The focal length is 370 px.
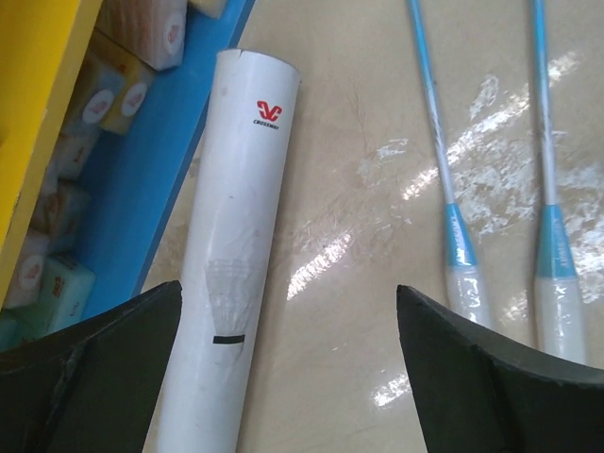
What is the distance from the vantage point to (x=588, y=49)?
24.4cm

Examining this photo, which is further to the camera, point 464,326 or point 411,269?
point 411,269

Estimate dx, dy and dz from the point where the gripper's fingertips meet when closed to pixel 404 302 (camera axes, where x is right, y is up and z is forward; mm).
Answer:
(44, -3, -12)

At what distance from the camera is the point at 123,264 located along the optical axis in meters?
0.36

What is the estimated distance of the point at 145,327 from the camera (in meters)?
0.11

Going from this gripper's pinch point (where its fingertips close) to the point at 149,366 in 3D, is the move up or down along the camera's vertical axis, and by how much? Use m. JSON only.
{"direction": "down", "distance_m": 0.019}

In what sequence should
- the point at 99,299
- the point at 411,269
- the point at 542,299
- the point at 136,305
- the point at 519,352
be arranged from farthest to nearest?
the point at 99,299 > the point at 411,269 > the point at 542,299 > the point at 136,305 > the point at 519,352

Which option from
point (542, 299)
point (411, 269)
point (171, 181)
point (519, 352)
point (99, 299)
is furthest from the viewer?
point (99, 299)

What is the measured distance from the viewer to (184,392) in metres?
0.28

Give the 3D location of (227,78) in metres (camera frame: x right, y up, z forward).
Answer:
(-0.057, 0.107, 0.259)

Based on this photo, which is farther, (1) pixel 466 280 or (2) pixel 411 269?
(2) pixel 411 269

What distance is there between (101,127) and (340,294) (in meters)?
0.26

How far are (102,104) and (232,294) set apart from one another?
0.663 ft

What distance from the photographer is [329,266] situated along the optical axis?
0.30 meters

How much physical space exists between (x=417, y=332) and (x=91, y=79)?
31.7cm

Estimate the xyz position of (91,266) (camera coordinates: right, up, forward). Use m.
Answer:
(-0.222, -0.038, 0.372)

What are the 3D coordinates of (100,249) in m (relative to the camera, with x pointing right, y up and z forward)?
(-0.210, -0.020, 0.369)

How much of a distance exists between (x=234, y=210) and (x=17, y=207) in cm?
13.3

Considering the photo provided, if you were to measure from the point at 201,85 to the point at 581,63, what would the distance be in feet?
0.96

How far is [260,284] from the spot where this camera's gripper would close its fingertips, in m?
0.15

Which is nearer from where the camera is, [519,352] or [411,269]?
[519,352]

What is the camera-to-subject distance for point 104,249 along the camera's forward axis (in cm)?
36.7

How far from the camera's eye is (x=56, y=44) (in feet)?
0.69

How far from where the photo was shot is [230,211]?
10.46 inches

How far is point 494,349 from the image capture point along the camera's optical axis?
3.25 inches

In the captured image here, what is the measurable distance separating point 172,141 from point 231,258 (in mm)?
143

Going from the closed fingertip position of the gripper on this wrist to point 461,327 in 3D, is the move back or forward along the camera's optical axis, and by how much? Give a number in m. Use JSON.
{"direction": "back", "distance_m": 0.051}
